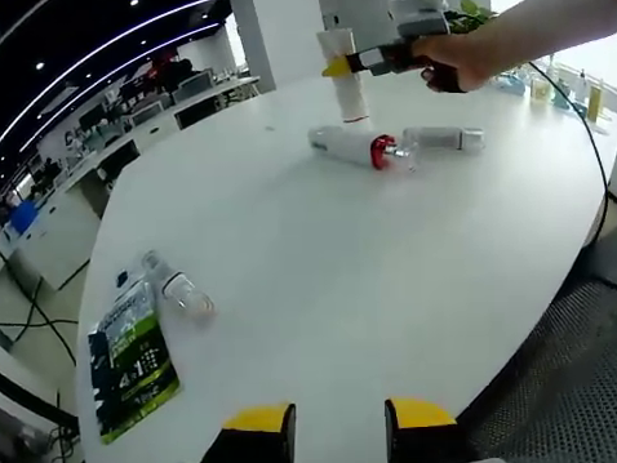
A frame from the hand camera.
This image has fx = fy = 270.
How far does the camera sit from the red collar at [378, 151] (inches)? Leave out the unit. 12.4
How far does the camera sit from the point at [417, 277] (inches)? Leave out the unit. 7.6
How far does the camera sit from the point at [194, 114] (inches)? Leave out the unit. 103.9
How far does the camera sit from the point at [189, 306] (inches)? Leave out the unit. 8.2
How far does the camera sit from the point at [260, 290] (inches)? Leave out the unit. 8.8
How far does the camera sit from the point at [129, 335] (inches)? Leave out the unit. 8.5
